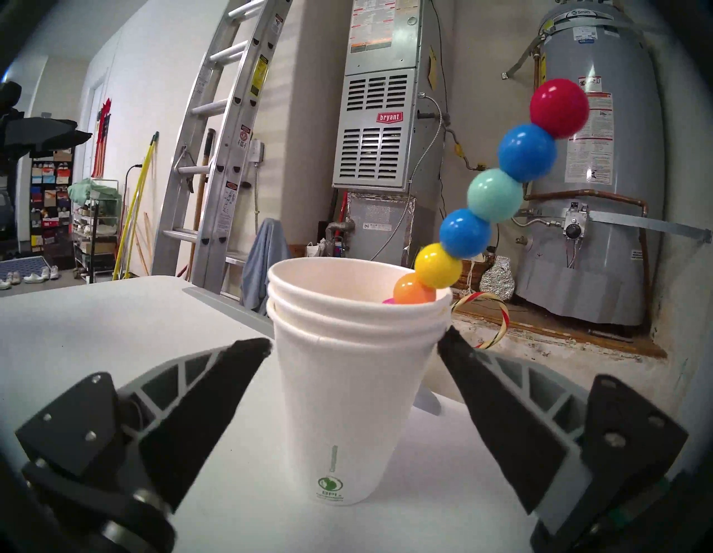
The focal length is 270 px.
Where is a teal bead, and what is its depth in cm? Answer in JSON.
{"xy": [493, 191], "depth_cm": 7.7}
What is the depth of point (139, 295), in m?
0.379
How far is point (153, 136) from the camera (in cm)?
189.2
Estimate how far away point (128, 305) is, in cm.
34.0
